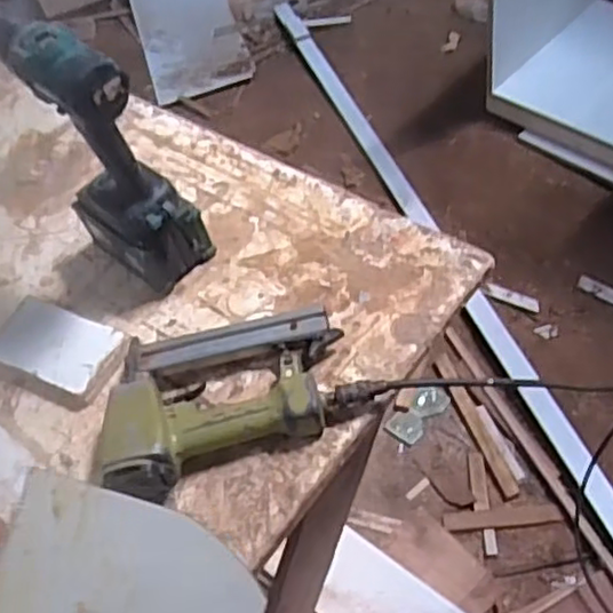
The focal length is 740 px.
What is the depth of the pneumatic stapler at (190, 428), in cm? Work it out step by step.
Edge pixels: (96, 443), (335, 399)
Actual size: about 23.3 cm
Apparent size = sqrt((335 - 96)^2 + (443 - 399)^2) = 243 px
Depth = focal length * actual size / apparent size = 740 * 23.3 / 243 = 71.0 cm
